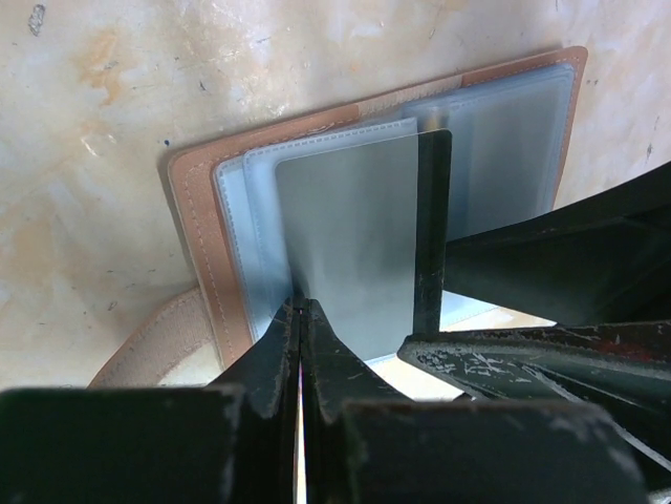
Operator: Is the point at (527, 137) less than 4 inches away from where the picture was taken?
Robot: No.
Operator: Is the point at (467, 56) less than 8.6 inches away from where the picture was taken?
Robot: Yes.
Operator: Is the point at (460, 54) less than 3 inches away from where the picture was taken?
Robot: No.
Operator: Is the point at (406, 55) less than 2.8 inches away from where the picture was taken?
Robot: No.
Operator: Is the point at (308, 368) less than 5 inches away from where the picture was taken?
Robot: Yes.
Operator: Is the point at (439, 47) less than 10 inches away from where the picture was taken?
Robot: Yes.
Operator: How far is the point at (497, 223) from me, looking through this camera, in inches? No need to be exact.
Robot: 7 inches.
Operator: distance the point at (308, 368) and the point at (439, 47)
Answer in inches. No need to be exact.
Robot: 4 inches.
